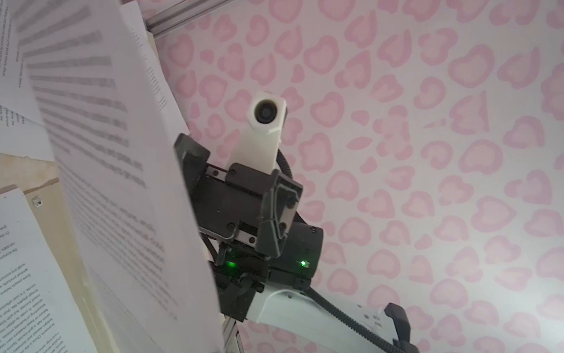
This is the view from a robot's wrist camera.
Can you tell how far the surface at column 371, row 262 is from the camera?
Roughly 761 millimeters.
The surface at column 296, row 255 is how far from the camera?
The surface at column 296, row 255 sits about 333 millimeters away.
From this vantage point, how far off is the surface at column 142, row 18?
Estimated at 672 millimeters.
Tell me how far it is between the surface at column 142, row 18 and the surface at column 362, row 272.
Roughly 776 millimeters.
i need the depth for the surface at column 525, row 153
About 693 millimeters.
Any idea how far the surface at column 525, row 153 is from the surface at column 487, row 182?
Close to 77 millimeters.
